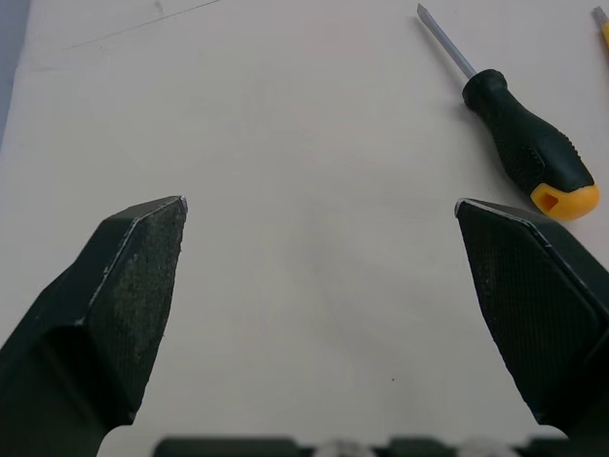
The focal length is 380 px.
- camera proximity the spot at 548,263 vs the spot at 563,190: spot at 548,263
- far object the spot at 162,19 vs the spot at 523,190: spot at 162,19
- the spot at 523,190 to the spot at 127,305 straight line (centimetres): 17.5
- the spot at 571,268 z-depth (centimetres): 6.1
